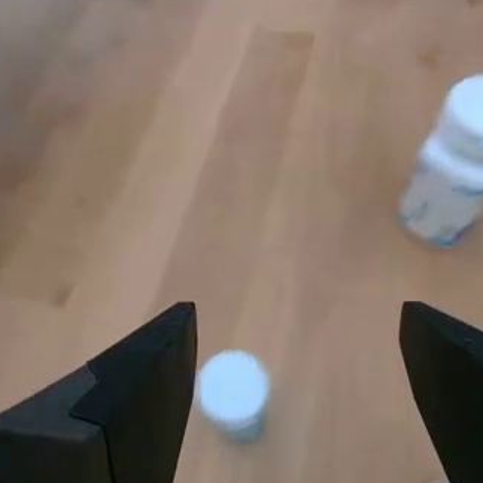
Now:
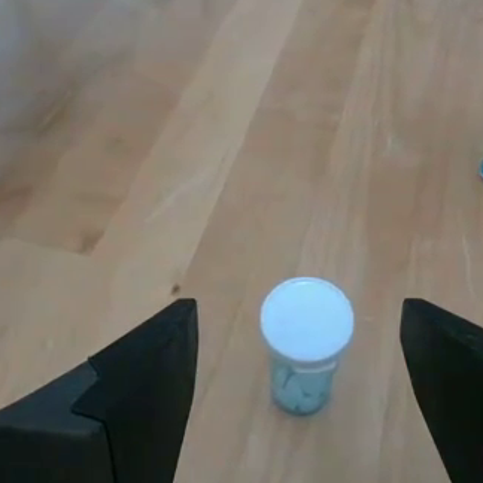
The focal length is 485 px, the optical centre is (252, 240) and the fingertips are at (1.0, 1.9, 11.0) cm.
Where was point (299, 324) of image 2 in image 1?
[228, 389]
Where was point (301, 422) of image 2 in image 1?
[244, 449]
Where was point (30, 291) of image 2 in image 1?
[14, 343]
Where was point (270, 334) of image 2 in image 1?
[206, 400]
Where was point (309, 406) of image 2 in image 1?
[249, 436]
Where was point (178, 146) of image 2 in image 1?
[135, 201]
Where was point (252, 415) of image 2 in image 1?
[203, 447]
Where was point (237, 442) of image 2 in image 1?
[192, 468]
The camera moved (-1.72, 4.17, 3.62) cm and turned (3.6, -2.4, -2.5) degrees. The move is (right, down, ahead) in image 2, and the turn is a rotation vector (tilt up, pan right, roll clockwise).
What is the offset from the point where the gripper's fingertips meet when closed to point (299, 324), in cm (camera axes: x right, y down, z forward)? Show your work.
Same point in image 1: (228, 389)
Lens distortion: small
Corrected for the turn = (228, 389) rotated by (-3.6, 2.4, 2.5) degrees = (241, 422)
Parallax in y = 422 - 324 = 98 px
Pixels from centre = 422 - 240 = 182 px
Depth = (focal length * move down - pixels from centre * move ahead) / parallax = (485 * 4.17 - 182 * 3.62) / 98 = (2022.45 - 658.84) / 98 = 1363.61 / 98 = 13.9 cm
Right of the camera = (x - centre x) * depth / focal length = (299 - 252) * 13.9 / 485 = 1.3 cm
Down from the camera = (y - centre y) * depth / focal length = (324 - 240) * 13.9 / 485 = 2.4 cm
From the fingertips = (right, down, depth) - fingertips = (1.3, 2.4, 13.9) - (1.0, 1.9, 11.0) = (0.3, 0.5, 2.9) cm
Between the fingers? no
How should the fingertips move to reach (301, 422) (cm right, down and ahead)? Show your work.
Same point in image 1: (244, 449)
Lens distortion: small
Corrected for the turn = (244, 449) rotated by (-3.6, 2.4, 2.5) degrees = (254, 486)
Parallax in y = 486 - 422 = 64 px
Pixels from centre = 486 - 240 = 246 px
Depth = (focal length * move down - pixels from centre * move ahead) / parallax = (485 * 4.17 - 246 * 3.62) / 64 = (2022.45 - 890.52) / 64 = 1131.93 / 64 = 17.7 cm
Right of the camera = (x - centre x) * depth / focal length = (301 - 252) * 17.7 / 485 = 1.8 cm
Down from the camera = (y - centre y) * depth / focal length = (422 - 240) * 17.7 / 485 = 6.6 cm
From the fingertips = (right, down, depth) - fingertips = (1.8, 6.6, 17.7) - (1.0, 1.9, 11.0) = (0.8, 4.7, 6.7) cm
Between the fingers? no
